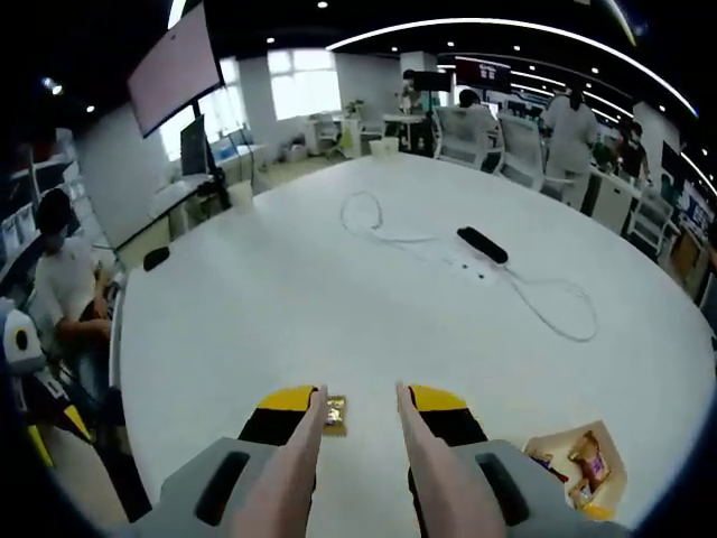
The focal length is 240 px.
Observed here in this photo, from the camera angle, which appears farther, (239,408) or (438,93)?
(438,93)

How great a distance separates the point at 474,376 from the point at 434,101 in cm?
404.3

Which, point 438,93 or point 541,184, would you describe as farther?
point 438,93

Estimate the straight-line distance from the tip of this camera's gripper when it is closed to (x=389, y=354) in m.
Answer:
0.145

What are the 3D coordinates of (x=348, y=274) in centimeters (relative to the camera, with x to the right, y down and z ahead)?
(-2.1, -0.6, 37.8)

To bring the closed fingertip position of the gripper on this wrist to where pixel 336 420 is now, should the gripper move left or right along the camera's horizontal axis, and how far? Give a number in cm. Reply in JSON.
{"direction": "left", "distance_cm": 3.7}

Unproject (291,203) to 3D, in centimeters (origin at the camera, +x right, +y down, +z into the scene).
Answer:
(-19.7, -20.9, 62.3)

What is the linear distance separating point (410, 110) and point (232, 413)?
180.47 inches

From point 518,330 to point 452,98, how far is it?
14.925ft

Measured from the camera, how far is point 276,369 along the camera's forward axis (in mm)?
260

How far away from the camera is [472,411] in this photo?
0.201 metres

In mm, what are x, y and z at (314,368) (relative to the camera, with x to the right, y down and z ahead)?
(-56, 105, 260)

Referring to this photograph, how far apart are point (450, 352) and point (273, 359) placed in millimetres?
216

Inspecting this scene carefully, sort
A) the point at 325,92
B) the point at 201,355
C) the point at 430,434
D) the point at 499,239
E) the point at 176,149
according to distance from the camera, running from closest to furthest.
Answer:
the point at 430,434 → the point at 201,355 → the point at 499,239 → the point at 176,149 → the point at 325,92

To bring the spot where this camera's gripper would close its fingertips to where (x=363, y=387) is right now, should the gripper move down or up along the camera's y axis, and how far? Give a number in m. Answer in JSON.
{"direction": "down", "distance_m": 0.063}

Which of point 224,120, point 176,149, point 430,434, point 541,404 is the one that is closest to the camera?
point 430,434

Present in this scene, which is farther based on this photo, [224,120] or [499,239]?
[224,120]

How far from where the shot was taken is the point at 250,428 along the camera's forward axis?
62 mm

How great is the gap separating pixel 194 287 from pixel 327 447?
0.392m

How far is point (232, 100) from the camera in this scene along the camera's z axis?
2.975 m

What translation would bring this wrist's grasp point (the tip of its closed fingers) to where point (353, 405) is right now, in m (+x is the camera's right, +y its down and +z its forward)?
(-0.021, 0.078, 0.097)

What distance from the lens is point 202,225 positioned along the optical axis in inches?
24.29

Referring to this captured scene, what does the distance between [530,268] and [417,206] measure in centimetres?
29.9

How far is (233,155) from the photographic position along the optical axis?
191.4 centimetres

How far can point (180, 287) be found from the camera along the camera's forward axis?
15.58 inches

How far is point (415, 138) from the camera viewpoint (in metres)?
3.243

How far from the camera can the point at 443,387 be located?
22.8cm
